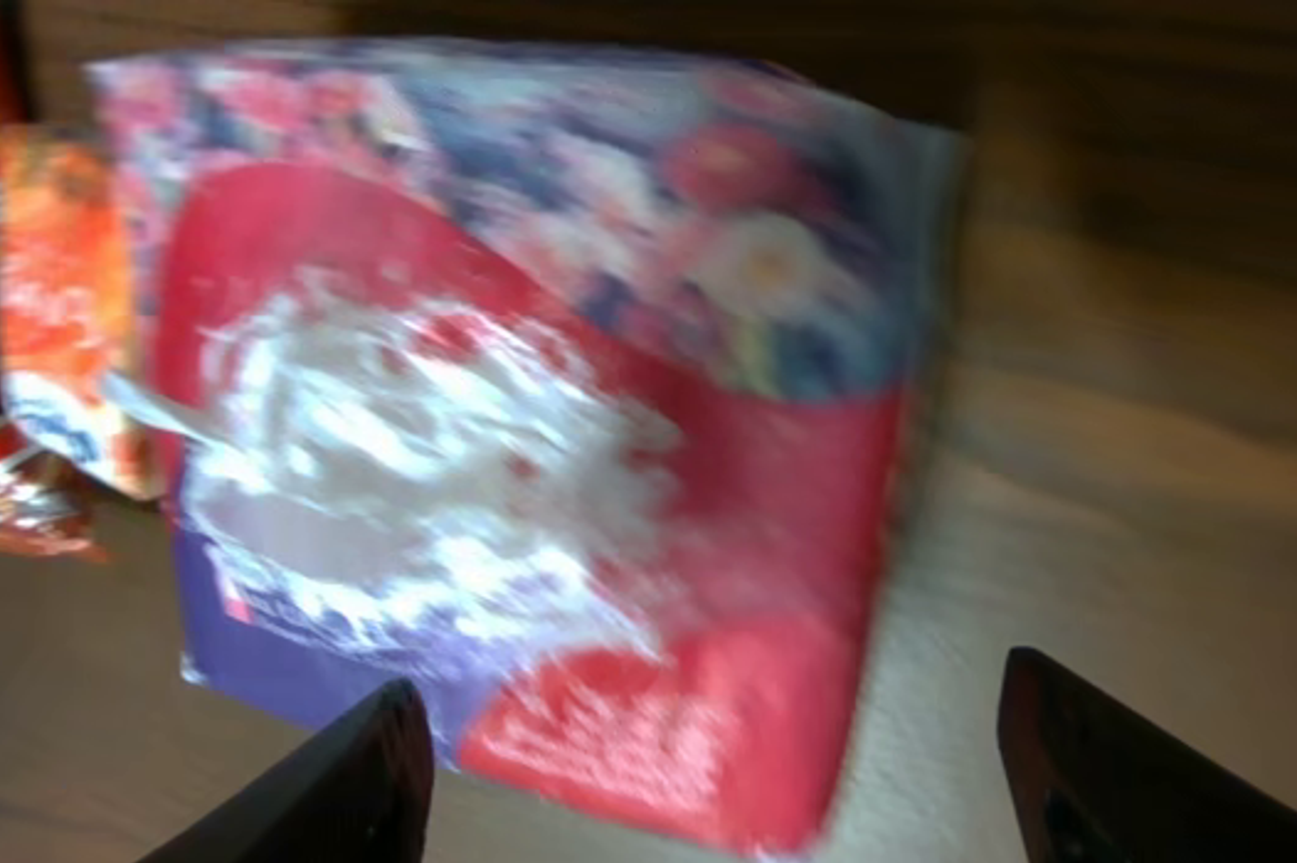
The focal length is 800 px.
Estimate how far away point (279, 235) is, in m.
0.11
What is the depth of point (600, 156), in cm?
9.8
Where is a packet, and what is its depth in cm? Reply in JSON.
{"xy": [65, 292], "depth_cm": 16.3}
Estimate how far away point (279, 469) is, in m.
0.12
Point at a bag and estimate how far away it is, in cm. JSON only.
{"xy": [536, 269], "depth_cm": 10.3}
